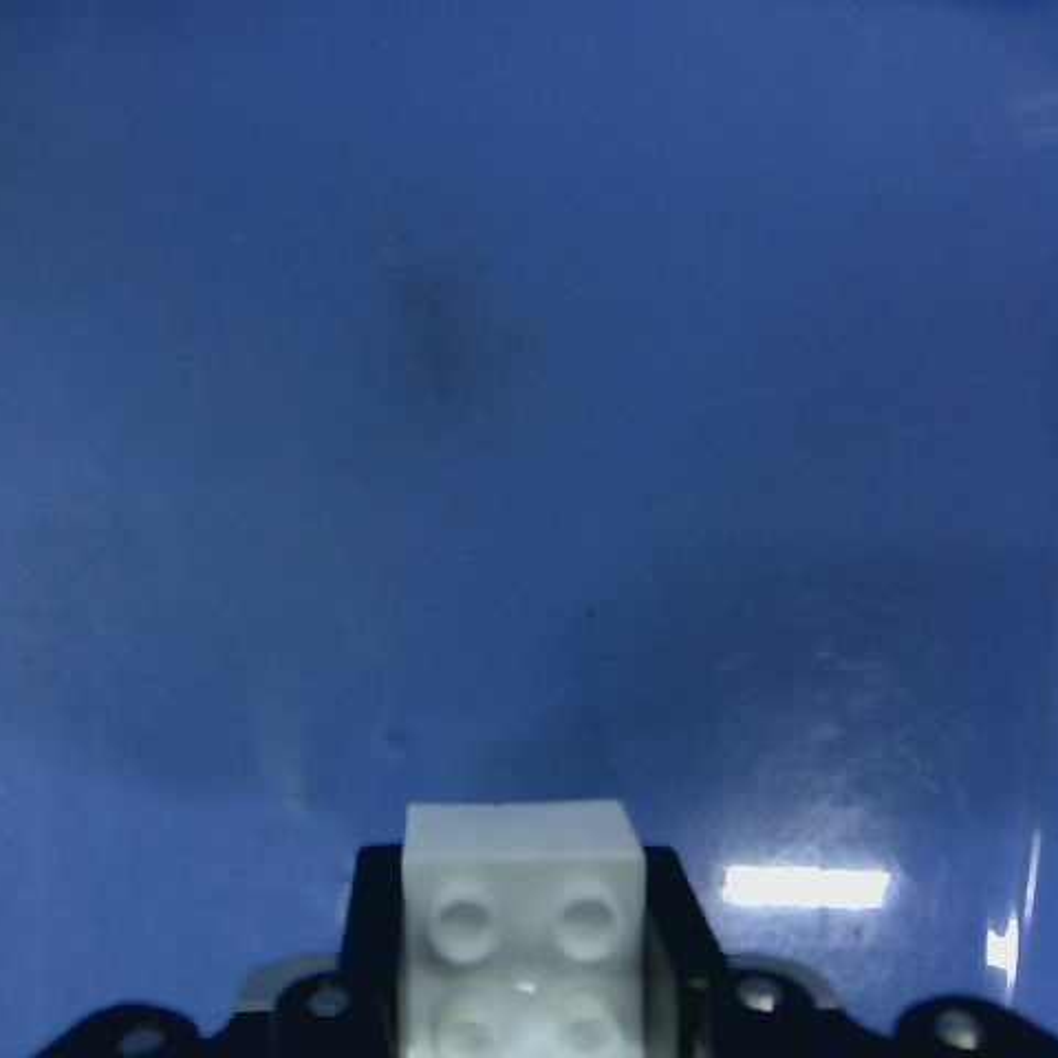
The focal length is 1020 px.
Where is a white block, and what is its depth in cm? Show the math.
Pixel: (525, 893)
Endpoints: (406, 930), (640, 930)
Apparent size = 640 - 406 = 234 px
Physical size ~ 3.0 cm
Depth = focal length * physical size / apparent size = 1020 * 3.0 / 234 = 13.1 cm
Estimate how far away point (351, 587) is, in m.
0.17
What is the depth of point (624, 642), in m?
0.17
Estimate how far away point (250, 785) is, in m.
0.18
